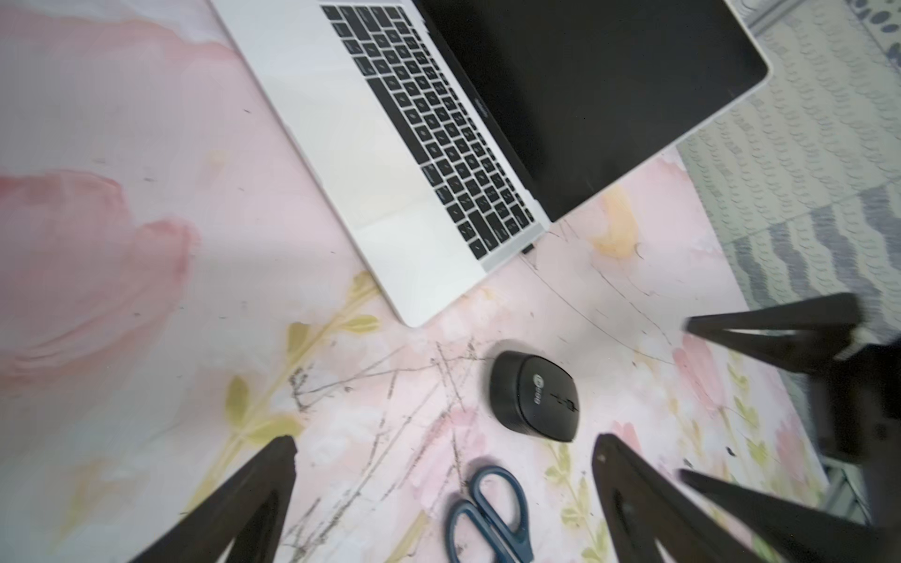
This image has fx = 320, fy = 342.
Based on the wrist camera, what up or down move of the end effector aligns it with the slim silver laptop at <371, 161>? Answer in a sentence. Aligning the fingers with the slim silver laptop at <371, 161>, as seen in the wrist camera, takes a vertical move of 1.8 inches up.
how far till the fingertips are even with the slim silver laptop at <371, 161>
Answer in a sentence. The slim silver laptop at <371, 161> lies ahead of the gripper tips, along the gripper axis, by 8.8 inches.
For the slim silver laptop at <371, 161>, what's the left/right correction for the gripper? Answer in a sentence. Seen from the wrist camera, the slim silver laptop at <371, 161> is offset from the fingertips by 2.5 inches to the left.
